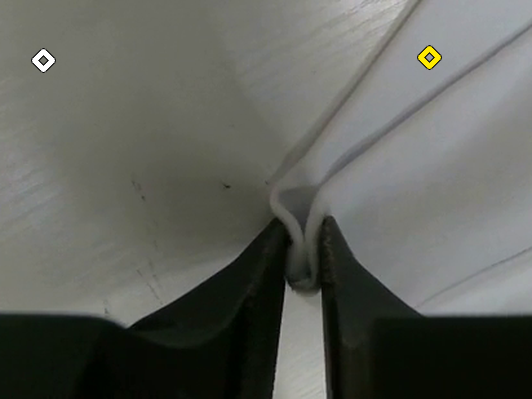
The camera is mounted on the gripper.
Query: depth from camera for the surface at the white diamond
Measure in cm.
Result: 10 cm
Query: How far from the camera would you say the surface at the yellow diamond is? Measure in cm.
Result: 13 cm
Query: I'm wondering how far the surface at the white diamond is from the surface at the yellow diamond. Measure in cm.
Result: 9 cm
